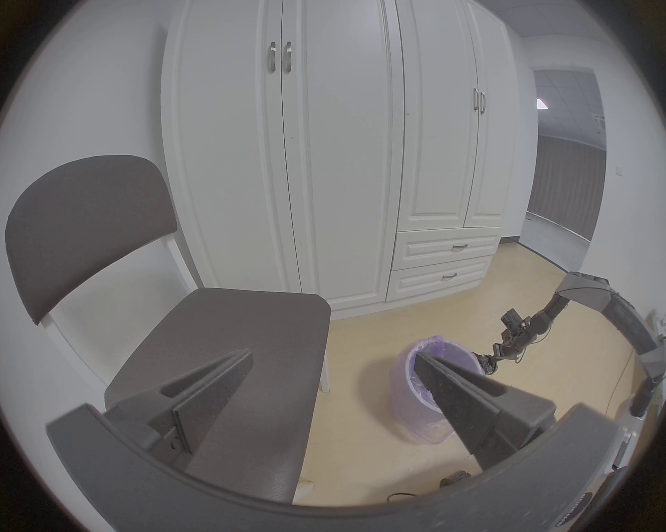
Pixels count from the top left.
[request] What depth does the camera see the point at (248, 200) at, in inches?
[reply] 20.6 inches.
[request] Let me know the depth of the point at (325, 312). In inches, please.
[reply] 13.7 inches.
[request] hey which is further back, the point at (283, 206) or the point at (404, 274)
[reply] The point at (404, 274).
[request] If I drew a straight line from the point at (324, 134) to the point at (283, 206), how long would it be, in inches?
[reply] 10.4 inches.
